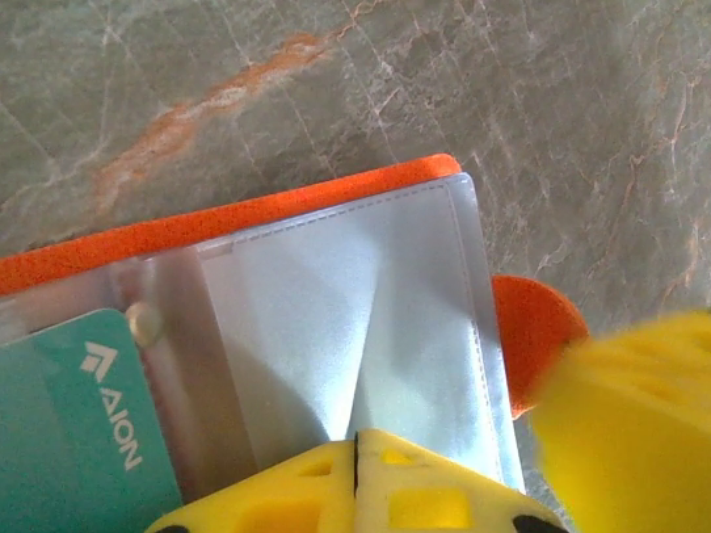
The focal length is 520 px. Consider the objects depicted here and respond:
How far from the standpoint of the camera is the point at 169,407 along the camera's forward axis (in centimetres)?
7.5

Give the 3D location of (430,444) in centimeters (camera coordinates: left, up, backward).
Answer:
(-1.5, -3.6, -10.5)

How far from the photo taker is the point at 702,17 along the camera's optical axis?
25.8 centimetres

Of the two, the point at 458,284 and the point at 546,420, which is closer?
the point at 546,420

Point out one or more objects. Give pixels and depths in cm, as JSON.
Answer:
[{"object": "credit card", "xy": [37, 412], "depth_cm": 6.1}, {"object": "table", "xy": [535, 70], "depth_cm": 15.5}, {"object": "card holder", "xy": [207, 222], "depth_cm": 8.2}]

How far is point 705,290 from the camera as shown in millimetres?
265

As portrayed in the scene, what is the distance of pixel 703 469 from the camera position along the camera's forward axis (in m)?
0.060

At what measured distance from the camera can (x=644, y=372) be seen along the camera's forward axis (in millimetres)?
75

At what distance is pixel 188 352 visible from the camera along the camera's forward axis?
7.6 cm

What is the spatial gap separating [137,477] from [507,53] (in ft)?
0.450

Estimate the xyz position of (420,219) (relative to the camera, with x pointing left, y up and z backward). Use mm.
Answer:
(-13, 9, -103)

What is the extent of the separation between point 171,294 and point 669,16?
0.254 m

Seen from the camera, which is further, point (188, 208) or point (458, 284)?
point (458, 284)

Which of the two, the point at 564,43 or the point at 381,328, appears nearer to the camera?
the point at 381,328

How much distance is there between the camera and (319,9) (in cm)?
10.2

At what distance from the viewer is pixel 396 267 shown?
10.0 centimetres

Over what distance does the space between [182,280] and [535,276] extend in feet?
0.371

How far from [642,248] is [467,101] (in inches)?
4.83
